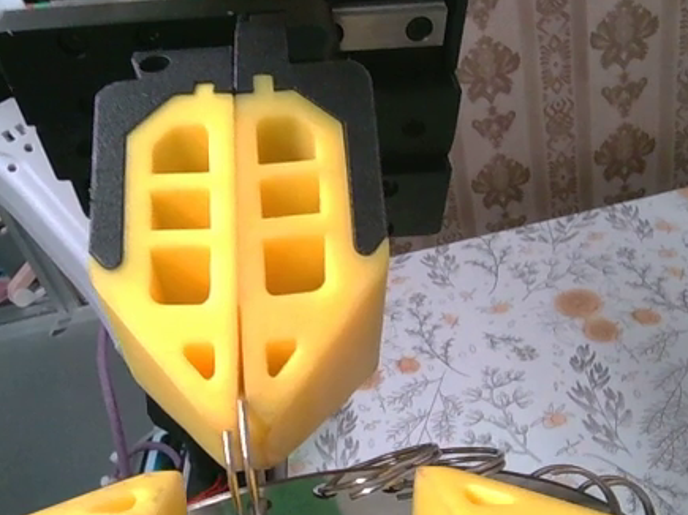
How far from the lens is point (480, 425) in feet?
1.589

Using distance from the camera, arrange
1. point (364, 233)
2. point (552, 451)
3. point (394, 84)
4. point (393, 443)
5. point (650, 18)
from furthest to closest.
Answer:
point (650, 18) → point (393, 443) → point (552, 451) → point (394, 84) → point (364, 233)

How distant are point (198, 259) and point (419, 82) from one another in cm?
7.4

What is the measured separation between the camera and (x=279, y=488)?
0.101 metres

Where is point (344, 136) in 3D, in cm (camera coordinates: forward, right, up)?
(11.1, 0.0, 2.2)

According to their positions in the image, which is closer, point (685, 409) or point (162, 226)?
point (162, 226)

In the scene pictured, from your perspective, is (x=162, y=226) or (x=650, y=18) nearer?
(x=162, y=226)

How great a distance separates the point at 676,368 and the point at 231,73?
47.8cm

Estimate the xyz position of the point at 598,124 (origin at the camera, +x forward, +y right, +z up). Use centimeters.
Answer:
(71.9, 28.5, 15.0)

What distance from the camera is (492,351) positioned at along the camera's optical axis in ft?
1.799

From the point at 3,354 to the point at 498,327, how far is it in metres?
0.584

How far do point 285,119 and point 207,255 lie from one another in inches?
1.14

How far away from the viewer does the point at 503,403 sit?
49.7 centimetres

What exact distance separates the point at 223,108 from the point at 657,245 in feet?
1.960

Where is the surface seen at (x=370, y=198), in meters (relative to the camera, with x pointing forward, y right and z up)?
(0.106, 0.004, 0.010)

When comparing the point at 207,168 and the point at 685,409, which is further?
the point at 685,409

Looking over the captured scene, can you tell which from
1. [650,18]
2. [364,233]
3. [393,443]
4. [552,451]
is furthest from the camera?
[650,18]

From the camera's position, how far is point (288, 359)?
0.098 metres

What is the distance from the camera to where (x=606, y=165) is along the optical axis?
0.747 m

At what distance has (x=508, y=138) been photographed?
2.366 feet

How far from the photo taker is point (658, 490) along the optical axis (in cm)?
41.1

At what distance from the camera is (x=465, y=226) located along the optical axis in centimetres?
78.0

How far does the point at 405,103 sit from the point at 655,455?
385 mm
